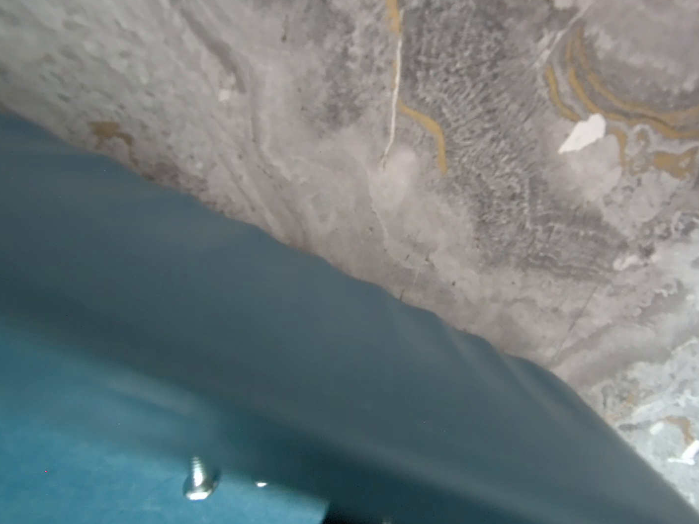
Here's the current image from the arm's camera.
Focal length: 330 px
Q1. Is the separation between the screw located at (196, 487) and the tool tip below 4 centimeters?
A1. no

